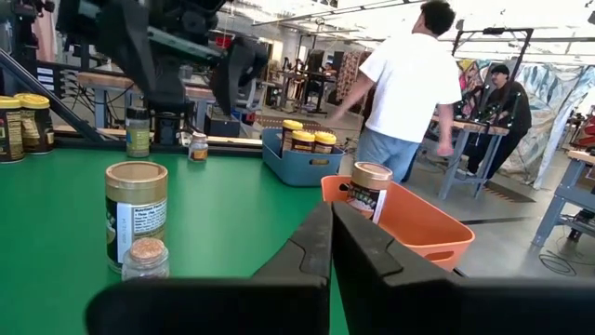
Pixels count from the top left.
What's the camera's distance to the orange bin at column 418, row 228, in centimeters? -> 46.3 cm.
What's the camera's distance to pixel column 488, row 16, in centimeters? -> 429.4 cm.
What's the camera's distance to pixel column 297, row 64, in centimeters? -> 511.4 cm.
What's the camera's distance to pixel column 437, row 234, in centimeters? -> 43.0 cm.
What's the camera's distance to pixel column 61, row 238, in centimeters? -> 37.2 cm.
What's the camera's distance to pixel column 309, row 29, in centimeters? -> 501.1 cm.
